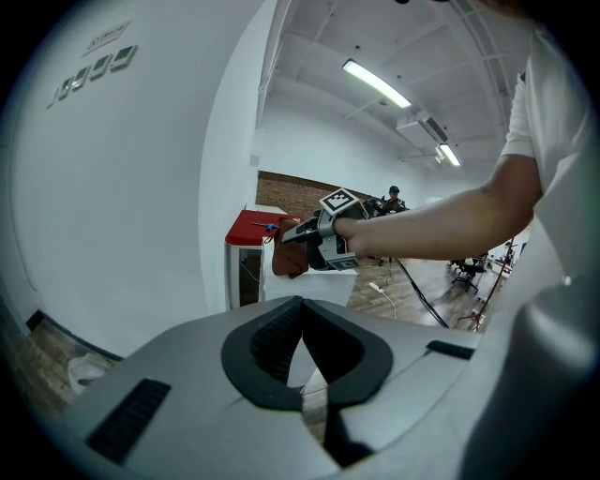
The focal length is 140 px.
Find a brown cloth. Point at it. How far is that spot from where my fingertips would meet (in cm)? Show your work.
Where the fingertips would meet: at (309, 303), depth ≈ 11.0 cm
Brown cloth: at (291, 261), depth ≈ 32.3 cm
Ahead = object depth - fingertip depth = 32.3 - 11.0 = 21.3 cm
Right of the fingertips ≈ -2.9 cm
Down from the fingertips ≈ 0.0 cm
Total distance = √(ahead² + right² + down²) = √(21.3² + (-2.9)² + 0.0²) = 21.5 cm
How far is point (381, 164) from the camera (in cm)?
314.6
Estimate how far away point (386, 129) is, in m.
2.616
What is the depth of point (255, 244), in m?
0.808
